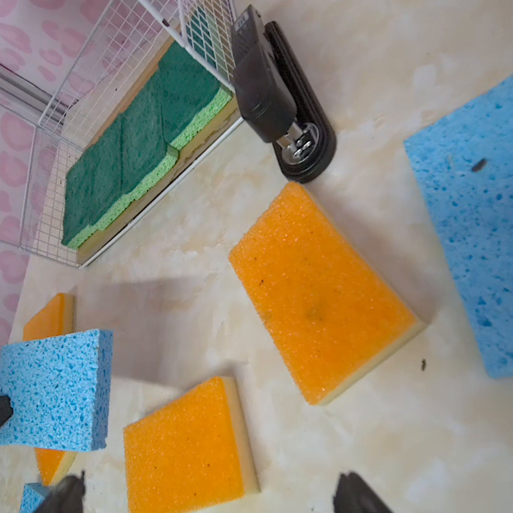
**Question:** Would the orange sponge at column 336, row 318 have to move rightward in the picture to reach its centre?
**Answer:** no

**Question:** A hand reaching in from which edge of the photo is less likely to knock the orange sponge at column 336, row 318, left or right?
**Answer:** left

